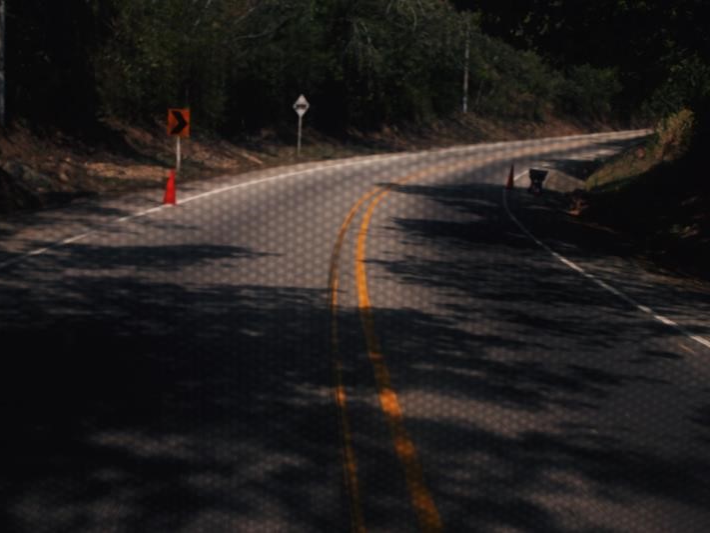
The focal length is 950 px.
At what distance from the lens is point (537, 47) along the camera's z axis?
2203 cm

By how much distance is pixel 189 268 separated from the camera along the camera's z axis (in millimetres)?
12909

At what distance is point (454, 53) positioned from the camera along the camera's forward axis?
59368mm

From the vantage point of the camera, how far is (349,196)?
2550cm

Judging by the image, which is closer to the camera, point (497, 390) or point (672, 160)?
point (497, 390)

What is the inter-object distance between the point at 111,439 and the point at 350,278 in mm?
7077

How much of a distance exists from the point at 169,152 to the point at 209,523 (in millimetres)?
31358

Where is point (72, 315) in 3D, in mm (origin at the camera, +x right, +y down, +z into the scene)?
(-2863, 496, 9588)

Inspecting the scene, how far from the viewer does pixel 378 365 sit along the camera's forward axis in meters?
8.19

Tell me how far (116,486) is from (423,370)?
347 cm

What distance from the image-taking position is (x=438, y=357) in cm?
865

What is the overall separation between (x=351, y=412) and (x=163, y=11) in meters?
32.4

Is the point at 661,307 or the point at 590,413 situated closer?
the point at 590,413

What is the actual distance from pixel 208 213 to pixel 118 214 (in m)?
1.84

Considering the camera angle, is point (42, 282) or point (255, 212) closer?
point (42, 282)

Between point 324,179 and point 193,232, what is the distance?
1403 centimetres

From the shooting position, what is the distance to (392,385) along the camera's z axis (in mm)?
7567

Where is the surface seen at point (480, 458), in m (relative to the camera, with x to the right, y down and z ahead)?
(0.79, 1.21, 6.01)

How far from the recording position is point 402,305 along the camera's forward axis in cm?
1109

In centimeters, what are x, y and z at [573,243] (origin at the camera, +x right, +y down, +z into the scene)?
(450, -47, 1962)

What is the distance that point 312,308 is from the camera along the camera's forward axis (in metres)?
10.6

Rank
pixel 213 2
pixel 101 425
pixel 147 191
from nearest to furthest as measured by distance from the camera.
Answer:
pixel 101 425
pixel 147 191
pixel 213 2

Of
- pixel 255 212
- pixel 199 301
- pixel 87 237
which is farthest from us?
pixel 255 212
